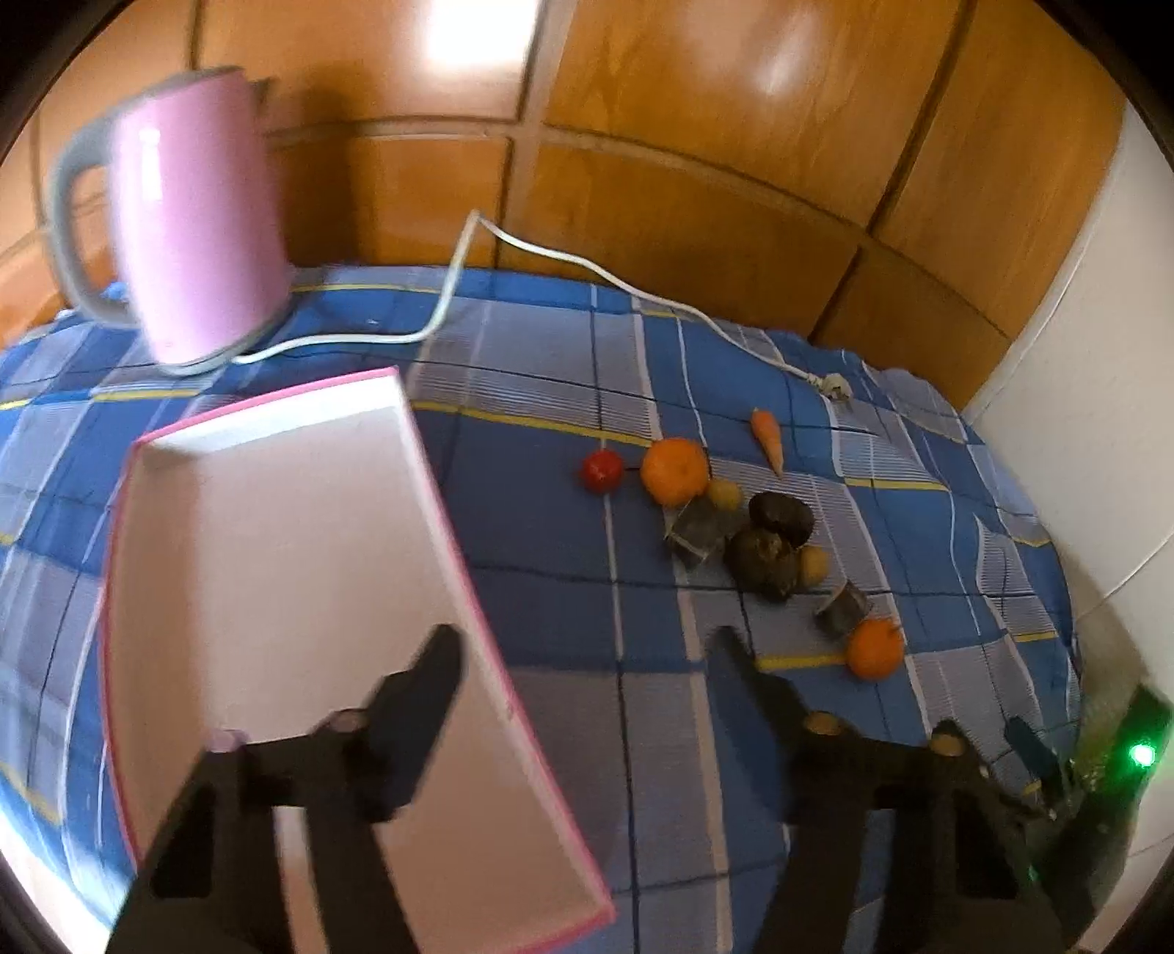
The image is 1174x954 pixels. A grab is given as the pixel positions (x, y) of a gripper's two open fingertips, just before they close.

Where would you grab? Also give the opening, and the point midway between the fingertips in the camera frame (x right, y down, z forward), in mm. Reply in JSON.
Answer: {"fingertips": [[743, 439], [784, 435]], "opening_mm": 49, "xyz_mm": [145, -59, 337]}

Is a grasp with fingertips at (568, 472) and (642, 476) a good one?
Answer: No

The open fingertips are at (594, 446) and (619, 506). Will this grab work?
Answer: Yes

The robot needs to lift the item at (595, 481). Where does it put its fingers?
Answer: [[600, 445], [600, 507]]

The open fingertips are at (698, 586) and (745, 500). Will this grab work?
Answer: No

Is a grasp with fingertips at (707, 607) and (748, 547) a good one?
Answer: No

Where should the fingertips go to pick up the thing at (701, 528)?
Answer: [[655, 516], [722, 564]]

